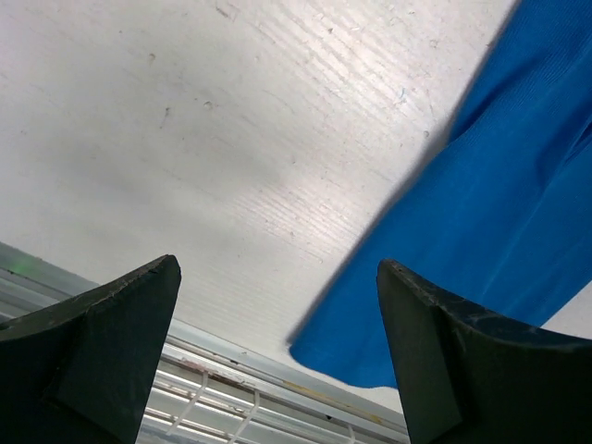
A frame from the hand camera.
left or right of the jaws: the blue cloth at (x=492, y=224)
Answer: right
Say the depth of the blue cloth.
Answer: 23 cm
